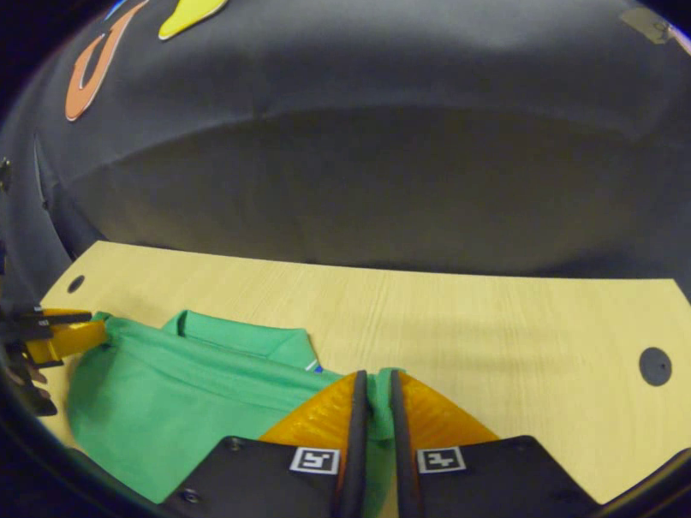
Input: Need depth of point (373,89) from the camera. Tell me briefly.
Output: I'd estimate 165 mm.
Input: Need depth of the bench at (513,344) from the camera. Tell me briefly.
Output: I'd estimate 185 mm.
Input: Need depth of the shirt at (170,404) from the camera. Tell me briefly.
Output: I'd estimate 154 mm.
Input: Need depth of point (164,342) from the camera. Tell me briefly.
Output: I'd estimate 199 mm.
